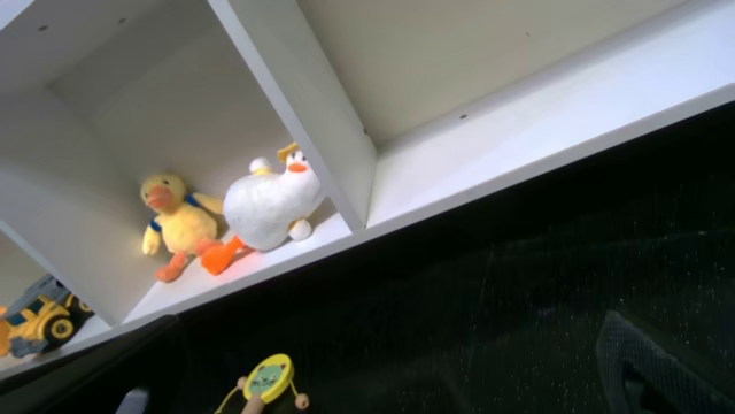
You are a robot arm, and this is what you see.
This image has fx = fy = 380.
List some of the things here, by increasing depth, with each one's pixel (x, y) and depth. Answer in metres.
white duck plush toy: [264, 208]; 0.353 m
yellow rattle drum: [272, 376]; 0.355 m
yellow toy truck: [46, 316]; 0.445 m
yellow duck plush toy: [186, 229]; 0.472 m

